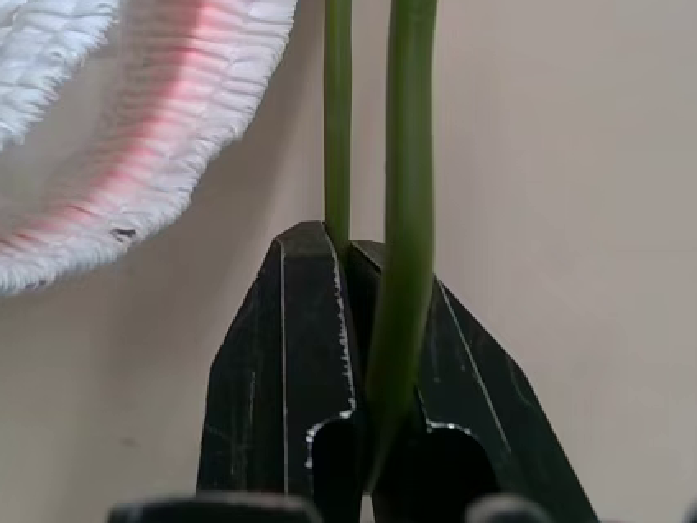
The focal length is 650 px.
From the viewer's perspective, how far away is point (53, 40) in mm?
84

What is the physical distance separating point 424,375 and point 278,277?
0.021 m

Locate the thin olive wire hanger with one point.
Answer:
[341, 17]

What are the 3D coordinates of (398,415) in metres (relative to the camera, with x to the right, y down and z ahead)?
(0.005, 0.014, 0.064)

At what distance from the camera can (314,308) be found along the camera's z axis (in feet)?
0.230

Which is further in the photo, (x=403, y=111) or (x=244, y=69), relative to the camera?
(x=244, y=69)

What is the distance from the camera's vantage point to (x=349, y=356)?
0.065 metres

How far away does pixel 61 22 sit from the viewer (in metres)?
0.084

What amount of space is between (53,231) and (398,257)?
0.188 ft

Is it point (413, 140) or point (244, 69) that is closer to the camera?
point (413, 140)

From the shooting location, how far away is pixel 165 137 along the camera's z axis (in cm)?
10.0

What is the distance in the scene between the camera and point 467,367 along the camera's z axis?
0.220 feet

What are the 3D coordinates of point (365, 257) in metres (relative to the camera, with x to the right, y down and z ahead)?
(0.002, -0.001, 0.080)

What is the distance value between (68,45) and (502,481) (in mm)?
75

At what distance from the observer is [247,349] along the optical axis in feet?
0.222

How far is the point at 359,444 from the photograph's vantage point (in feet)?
0.203
